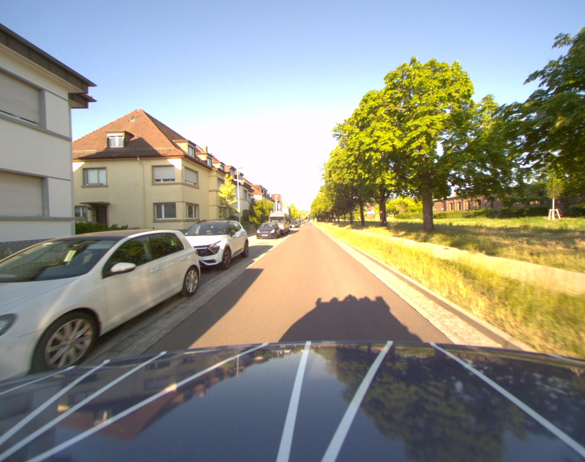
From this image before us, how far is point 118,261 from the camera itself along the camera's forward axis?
380 cm

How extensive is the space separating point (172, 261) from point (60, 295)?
1.91m

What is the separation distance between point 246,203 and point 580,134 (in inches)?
1351

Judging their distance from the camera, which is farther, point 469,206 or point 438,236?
point 469,206

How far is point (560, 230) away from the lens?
11.5 meters

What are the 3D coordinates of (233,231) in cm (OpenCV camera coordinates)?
(-226, -1, 958)

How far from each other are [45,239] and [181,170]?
476 inches

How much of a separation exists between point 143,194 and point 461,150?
22364 mm

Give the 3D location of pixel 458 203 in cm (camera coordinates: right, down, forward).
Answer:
(5129, -849, 7044)

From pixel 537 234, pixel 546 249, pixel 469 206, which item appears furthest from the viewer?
pixel 469 206

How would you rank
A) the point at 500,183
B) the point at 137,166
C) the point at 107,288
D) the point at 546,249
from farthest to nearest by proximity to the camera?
the point at 137,166 → the point at 500,183 → the point at 546,249 → the point at 107,288

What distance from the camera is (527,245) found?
23.4 ft

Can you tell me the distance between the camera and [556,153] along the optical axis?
23.8 ft

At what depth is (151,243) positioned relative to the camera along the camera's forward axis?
15.0 ft

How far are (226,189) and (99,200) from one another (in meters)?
11.4

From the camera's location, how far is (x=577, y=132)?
5955 mm

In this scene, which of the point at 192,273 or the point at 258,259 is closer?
the point at 192,273

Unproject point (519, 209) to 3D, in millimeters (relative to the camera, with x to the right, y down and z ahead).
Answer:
(34200, -3163, 33756)

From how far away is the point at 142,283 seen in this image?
3965 mm

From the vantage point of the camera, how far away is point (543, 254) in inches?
242

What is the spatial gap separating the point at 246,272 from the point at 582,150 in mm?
10598

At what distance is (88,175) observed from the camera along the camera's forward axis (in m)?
20.6

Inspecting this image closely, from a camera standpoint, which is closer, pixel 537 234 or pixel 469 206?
pixel 537 234
